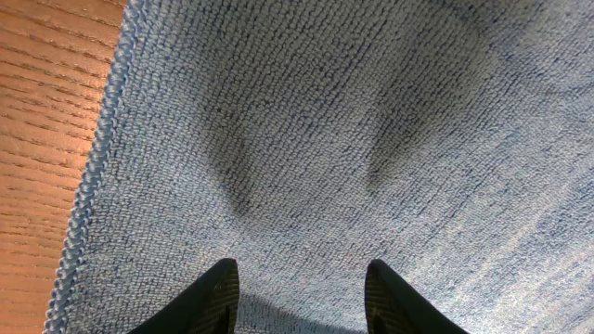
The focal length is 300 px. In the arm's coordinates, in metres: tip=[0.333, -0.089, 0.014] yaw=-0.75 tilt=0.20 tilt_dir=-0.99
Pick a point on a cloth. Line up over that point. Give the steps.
Cloth: at (335, 134)
Going straight down, the gripper lands at: (285, 228)
Offset right in the image ≈ 0.017 m
Offset up in the image ≈ 0.038 m
Image right, in the arm's axes = (cos(yaw), sin(yaw)) = (cos(-0.75), sin(-0.75)) = (0.732, -0.682)
Image up, in the arm's axes = (-sin(yaw), cos(yaw)) = (0.682, 0.732)
Move = offset right · image right + offset up · image up = 0.017 · (0.732, -0.682) + 0.038 · (0.682, 0.732) = (0.038, 0.016) m
Goal = tip + move = (0.333, -0.089) + (0.038, 0.016) = (0.371, -0.073) m
Length of the move = √(0.038² + 0.016²) = 0.041 m
Lined up to begin with (within 0.02 m)? 0.041 ≥ 0.02, so no
